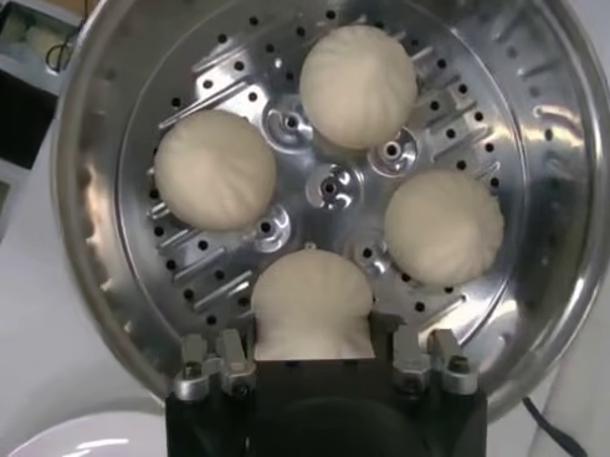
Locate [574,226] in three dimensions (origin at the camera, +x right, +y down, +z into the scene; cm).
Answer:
(15.5, -0.1, 23.5)

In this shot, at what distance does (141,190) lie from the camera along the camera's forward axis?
26.9 cm

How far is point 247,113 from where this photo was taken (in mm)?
280

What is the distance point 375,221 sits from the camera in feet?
0.931

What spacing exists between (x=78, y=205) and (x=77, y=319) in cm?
25.4

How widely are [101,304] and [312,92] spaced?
0.167 m

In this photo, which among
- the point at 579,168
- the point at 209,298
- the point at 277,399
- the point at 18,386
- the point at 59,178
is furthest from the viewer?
the point at 18,386

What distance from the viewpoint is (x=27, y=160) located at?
0.884 meters

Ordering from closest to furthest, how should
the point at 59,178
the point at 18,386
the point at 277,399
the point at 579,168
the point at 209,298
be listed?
the point at 277,399 < the point at 59,178 < the point at 579,168 < the point at 209,298 < the point at 18,386

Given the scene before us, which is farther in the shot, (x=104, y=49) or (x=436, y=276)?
(x=436, y=276)

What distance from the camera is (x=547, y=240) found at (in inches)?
10.26

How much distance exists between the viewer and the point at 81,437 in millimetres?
386

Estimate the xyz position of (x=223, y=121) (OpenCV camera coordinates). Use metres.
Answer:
(-0.048, -0.063, 0.241)

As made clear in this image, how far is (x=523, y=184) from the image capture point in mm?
279

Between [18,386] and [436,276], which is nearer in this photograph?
[436,276]

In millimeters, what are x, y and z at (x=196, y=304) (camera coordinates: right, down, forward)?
(-71, 51, 272)

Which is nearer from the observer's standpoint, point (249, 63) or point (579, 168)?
point (579, 168)

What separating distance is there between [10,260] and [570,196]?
485mm

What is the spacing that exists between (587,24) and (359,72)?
0.380 meters

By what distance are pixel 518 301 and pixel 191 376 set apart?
0.219 meters

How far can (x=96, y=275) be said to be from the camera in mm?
205

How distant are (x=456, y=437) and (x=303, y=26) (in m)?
0.264

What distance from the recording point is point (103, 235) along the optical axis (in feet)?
0.770
